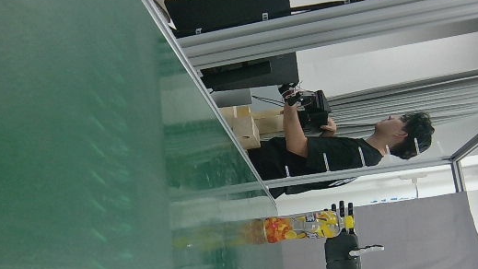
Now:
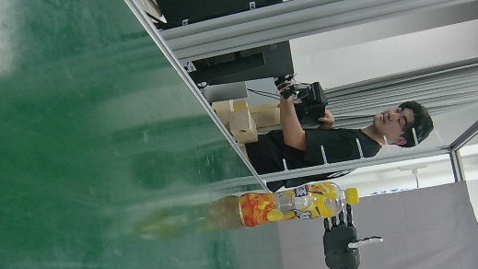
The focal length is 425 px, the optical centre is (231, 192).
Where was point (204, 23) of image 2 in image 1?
[218, 32]
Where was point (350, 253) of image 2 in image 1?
[351, 261]
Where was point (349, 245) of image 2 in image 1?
[350, 253]
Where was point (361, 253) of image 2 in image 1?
[362, 261]
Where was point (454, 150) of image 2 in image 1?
[455, 161]
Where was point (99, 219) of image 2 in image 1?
[127, 224]
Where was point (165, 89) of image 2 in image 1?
[182, 98]
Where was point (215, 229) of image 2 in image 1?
[225, 235]
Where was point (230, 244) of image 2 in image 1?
[237, 250]
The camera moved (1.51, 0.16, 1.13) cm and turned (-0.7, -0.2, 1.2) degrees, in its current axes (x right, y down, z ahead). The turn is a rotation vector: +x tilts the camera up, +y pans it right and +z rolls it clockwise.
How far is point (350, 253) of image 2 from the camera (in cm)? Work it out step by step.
In image 1: (351, 261)
Lens distortion: small
Corrected for the turn = (351, 261) rotated by (0.7, 0.2, -1.2) degrees = (354, 253)
Shift in x = 354 - 350 = 4 px, too small to triangulate
Depth by eye ≈ 134.4 cm
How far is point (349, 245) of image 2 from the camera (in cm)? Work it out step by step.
In image 1: (350, 253)
Lens distortion: small
Corrected for the turn = (350, 253) rotated by (0.7, 0.2, -1.2) degrees = (353, 245)
Shift in x = 353 - 349 = 4 px, too small to triangulate
Depth by eye ≈ 133.8 cm
